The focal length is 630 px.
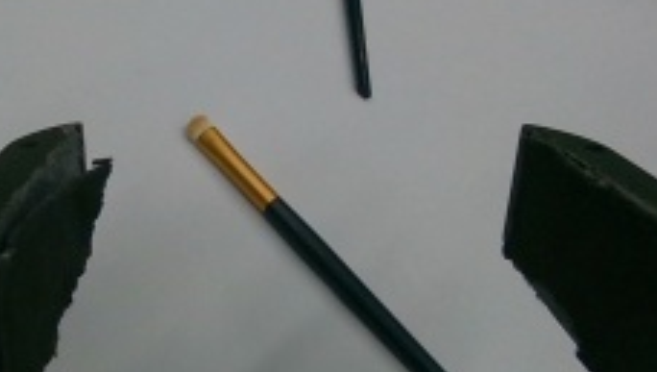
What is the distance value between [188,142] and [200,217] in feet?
0.101

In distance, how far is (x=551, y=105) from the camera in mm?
271

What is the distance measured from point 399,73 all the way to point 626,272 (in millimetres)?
186

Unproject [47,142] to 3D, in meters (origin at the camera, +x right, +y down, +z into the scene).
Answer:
(-0.041, -0.006, 0.087)

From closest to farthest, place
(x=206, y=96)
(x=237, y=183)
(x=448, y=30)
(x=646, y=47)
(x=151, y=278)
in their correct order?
(x=151, y=278) < (x=237, y=183) < (x=206, y=96) < (x=448, y=30) < (x=646, y=47)

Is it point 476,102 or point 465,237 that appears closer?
point 465,237

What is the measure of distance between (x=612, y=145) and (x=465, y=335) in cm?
11.5

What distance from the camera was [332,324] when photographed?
0.191 meters

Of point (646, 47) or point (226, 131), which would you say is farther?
point (646, 47)

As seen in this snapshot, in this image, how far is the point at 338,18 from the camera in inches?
10.77

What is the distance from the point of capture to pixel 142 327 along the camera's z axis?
6.91 inches

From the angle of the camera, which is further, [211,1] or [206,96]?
[211,1]

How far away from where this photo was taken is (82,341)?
0.553 ft

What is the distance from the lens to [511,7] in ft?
1.005

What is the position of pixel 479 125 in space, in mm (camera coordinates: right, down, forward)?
(59, -24, 255)

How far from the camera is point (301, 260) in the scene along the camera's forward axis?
0.658 ft

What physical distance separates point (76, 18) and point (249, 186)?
4.17 inches

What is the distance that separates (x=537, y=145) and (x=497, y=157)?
15.2cm

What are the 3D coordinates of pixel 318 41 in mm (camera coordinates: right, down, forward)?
(-4, -61, 262)

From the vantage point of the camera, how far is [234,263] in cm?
19.4

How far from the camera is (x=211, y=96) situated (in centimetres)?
23.0

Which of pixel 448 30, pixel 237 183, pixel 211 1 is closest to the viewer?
pixel 237 183

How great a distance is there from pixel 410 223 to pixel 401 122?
4.5 cm
